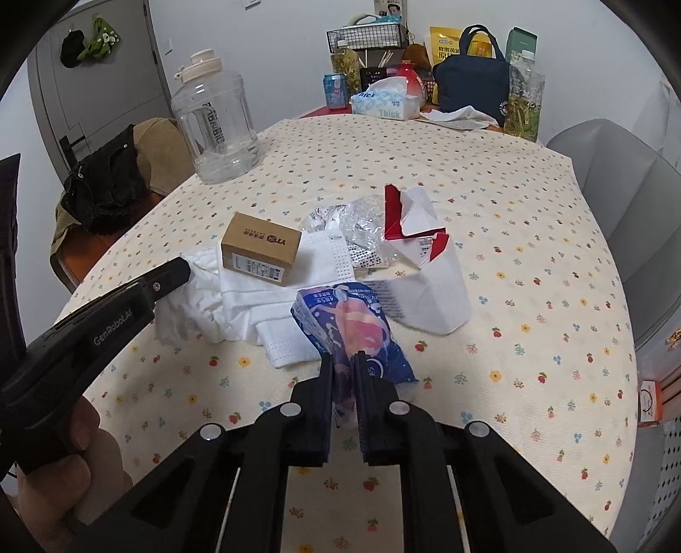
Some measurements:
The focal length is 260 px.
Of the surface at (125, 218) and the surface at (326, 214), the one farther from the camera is the surface at (125, 218).
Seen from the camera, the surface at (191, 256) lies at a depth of 17.8 centimetres.
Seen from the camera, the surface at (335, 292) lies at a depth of 13.7 centimetres.
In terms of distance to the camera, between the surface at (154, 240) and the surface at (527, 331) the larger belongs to the surface at (154, 240).
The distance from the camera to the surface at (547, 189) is 26.8 centimetres.
